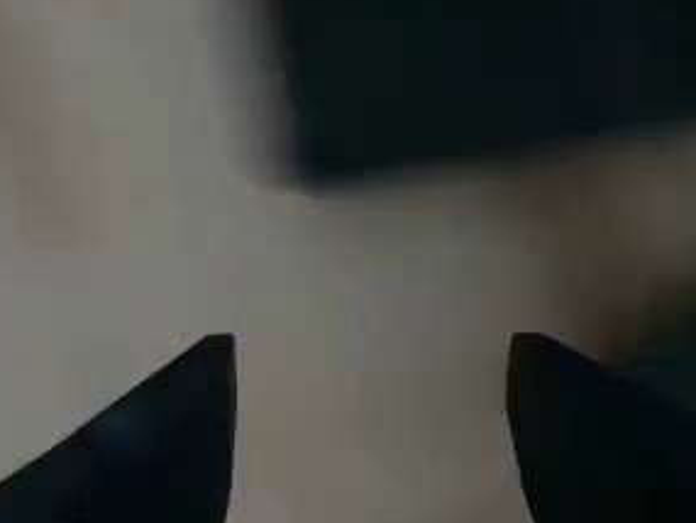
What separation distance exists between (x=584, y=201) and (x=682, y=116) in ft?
0.119

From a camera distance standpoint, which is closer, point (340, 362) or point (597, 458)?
point (597, 458)

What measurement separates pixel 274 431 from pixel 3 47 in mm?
132

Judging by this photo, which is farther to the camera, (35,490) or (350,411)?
(350,411)

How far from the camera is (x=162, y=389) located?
0.086m

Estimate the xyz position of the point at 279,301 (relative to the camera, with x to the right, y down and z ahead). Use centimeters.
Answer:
(-1.9, 1.1, 21.6)

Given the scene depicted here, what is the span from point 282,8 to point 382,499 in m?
0.137

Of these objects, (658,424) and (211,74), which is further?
(211,74)

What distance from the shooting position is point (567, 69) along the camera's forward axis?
0.223 m

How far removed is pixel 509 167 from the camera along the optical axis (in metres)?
0.222

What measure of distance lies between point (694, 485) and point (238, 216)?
6.42 inches

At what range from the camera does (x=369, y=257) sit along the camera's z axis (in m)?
0.218

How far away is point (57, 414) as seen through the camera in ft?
0.691

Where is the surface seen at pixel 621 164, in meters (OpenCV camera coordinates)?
(0.075, -0.027, 0.223)

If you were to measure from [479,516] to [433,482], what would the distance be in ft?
0.048

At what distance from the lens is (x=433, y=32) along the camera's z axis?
0.223m

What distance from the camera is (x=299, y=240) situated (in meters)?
0.218

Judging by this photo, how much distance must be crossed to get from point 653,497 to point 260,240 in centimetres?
15.6

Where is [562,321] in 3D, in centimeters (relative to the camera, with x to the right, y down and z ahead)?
(5.7, 1.6, 21.8)

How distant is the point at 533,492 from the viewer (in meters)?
0.099

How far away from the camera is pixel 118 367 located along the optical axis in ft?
0.697
